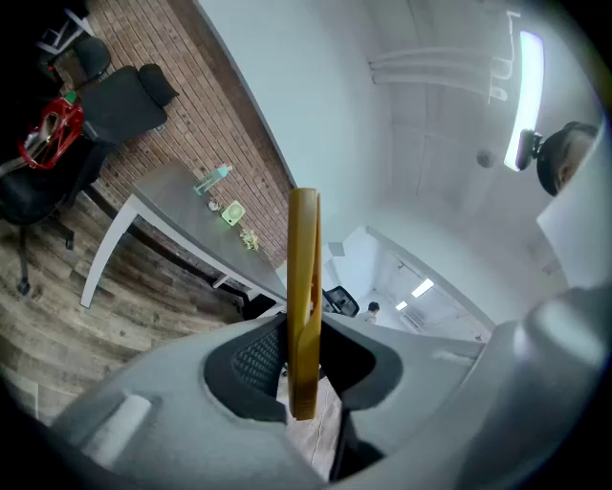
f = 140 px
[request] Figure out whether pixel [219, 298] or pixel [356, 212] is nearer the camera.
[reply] pixel [219, 298]
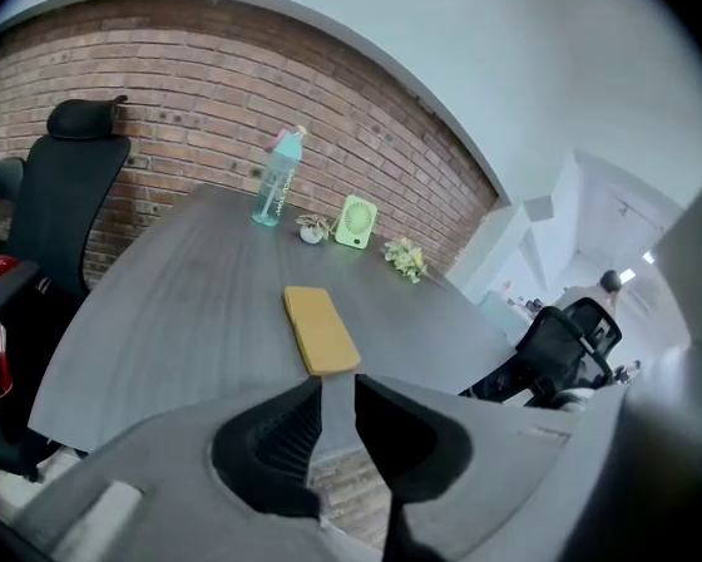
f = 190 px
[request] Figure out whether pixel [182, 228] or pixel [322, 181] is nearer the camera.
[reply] pixel [182, 228]
